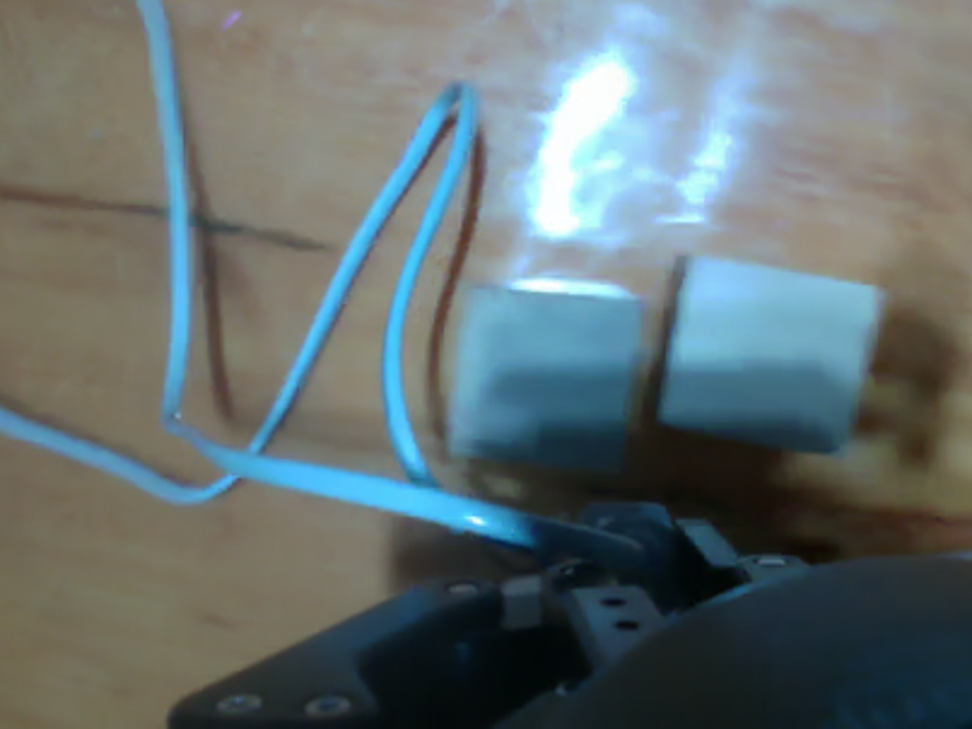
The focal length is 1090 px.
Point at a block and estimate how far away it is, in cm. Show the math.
Position in the image: (775, 331)
Edge pixels: (672, 338), (866, 374)
Size in pixels = √((866 - 672)² + (374 - 338)²) = 197 px
Physical size ≈ 5.2 cm
Depth = focal length × physical size / size in pixels = 1090 × 5.2 / 197 = 28.8 cm
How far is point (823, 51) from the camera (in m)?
0.339
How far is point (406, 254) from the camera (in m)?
0.356
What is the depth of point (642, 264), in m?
0.348
